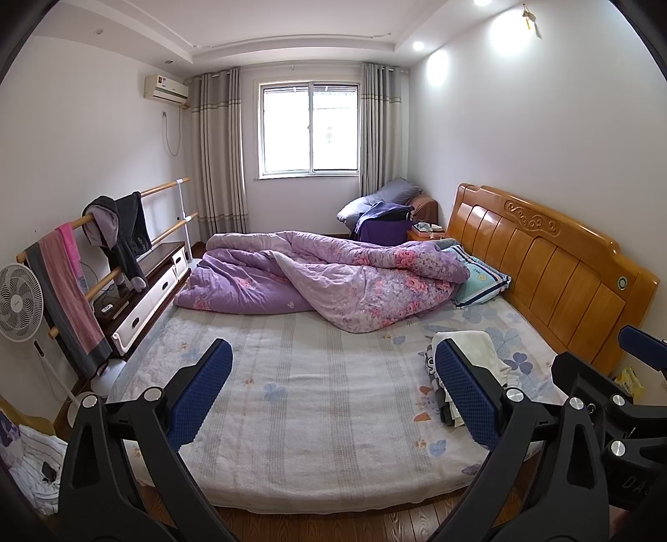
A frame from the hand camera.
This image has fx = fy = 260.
> Estimate how far the surface at column 513, row 295 lies from the surface at column 178, row 98 in the physical scene. Measure in centimetres. Roughly is fine. Just the number.
379
> Is the gap between the camera and the surface at column 365, row 72 smaller than 100 cm? (yes/no)
No
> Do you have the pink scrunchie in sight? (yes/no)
No
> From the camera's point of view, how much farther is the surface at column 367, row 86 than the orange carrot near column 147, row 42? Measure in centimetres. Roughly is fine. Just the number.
Orange carrot not visible
